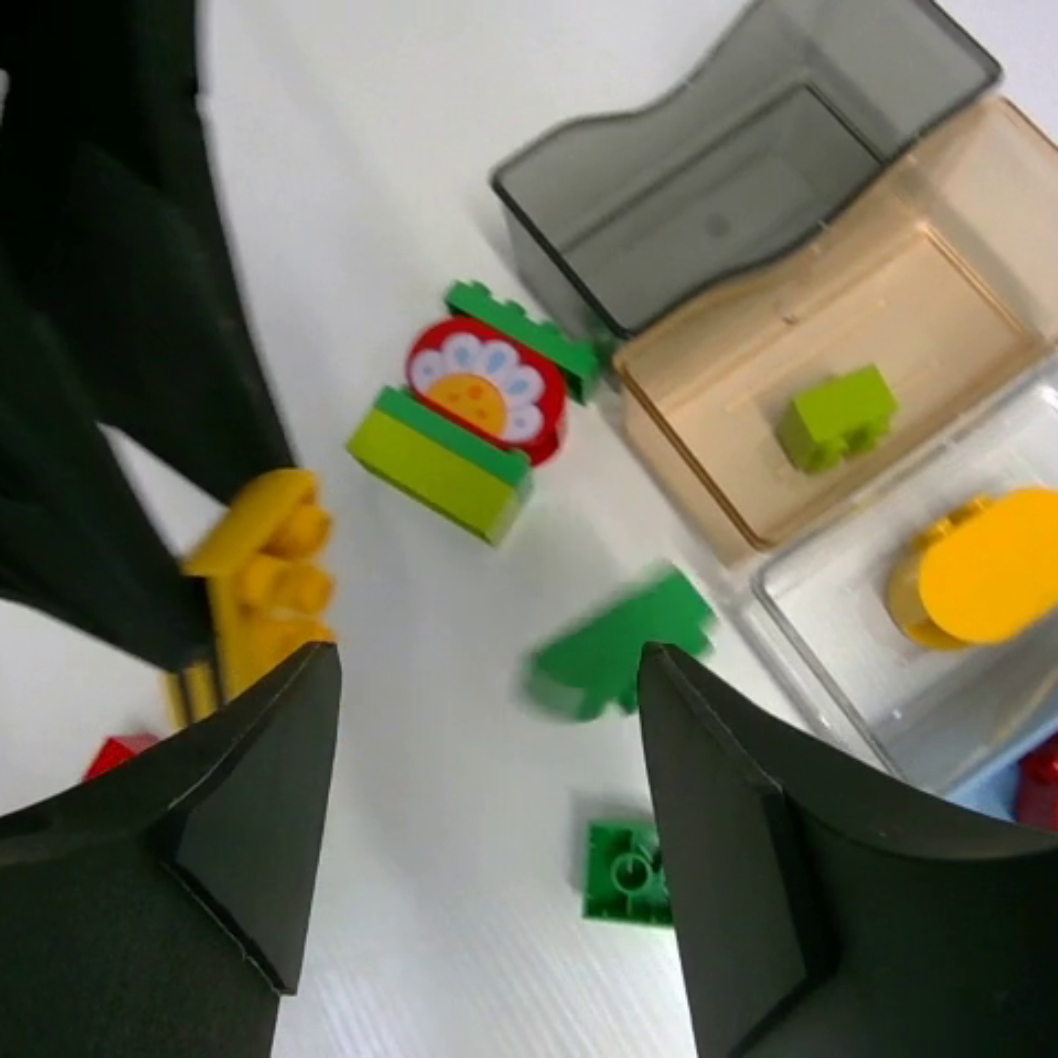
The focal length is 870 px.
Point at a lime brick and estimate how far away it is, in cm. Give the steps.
Location: (838, 415)
Edges: (780, 445), (893, 394)
Span in pixels = sqrt((893 - 780)**2 + (445 - 394)**2) = 124 px
Physical span ~ 4.4 cm
Depth = focal length * physical span / span in pixels = 870 * 4.4 / 124 = 30.9 cm
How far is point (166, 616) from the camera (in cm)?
14.2
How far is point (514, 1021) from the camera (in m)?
0.302
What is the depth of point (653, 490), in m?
0.336
